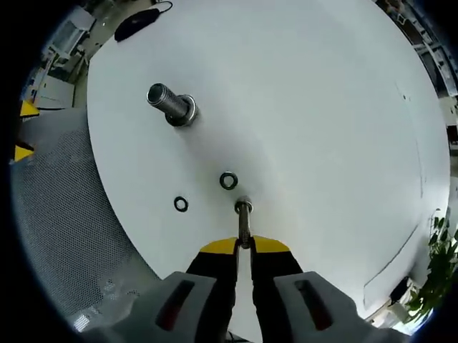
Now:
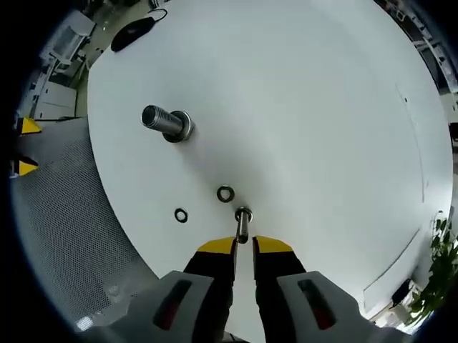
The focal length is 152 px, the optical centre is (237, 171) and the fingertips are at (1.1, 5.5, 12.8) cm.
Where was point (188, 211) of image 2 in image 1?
[189, 199]
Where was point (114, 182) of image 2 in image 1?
[112, 170]
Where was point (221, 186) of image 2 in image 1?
[224, 172]
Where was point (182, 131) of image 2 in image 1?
[186, 114]
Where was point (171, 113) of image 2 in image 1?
[177, 96]
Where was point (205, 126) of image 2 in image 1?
[208, 111]
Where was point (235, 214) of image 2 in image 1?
[234, 206]
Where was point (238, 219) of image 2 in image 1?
[238, 211]
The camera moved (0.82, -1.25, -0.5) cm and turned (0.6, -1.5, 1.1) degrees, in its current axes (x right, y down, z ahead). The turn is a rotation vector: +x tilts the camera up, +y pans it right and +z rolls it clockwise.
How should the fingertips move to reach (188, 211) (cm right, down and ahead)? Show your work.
Match in image 1: (189, 199)
Lens distortion: small
Without the rotation = (189, 199) rotated by (-0.6, 1.5, -1.1) degrees = (194, 201)
Shift in y = 201 − 211 = -10 px
Pixels from centre = 201 − 171 = 30 px
Depth = (focal length × move down − pixels from centre × move ahead) / shift = (152 × (-1.25) − 30 × (-0.5)) / (-10) = (-190 − (-15)) / (-10) = -175 / (-10) = 17.5 cm
Right of the camera ≈ -6.0 cm
Down from the camera ≈ 4.9 cm
Offset = (right, down, depth) − fingertips = (-6.0, 4.9, 17.5) − (1.1, 5.5, 12.8) = (-7.1, -0.6, 4.7) cm
Is that point where the fingertips would close? no
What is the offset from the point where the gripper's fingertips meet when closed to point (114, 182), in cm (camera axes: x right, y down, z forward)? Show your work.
Match in image 1: (112, 170)
Lens distortion: too large to triangulate
Estimated depth ≈ 18.0 cm
Right of the camera ≈ -19.4 cm
Down from the camera ≈ 1.8 cm
Offset = (right, down, depth) − fingertips = (-19.4, 1.8, 18.0) − (1.1, 5.5, 12.8) = (-20.5, -3.7, 5.2) cm
Is that point where the fingertips would close? no
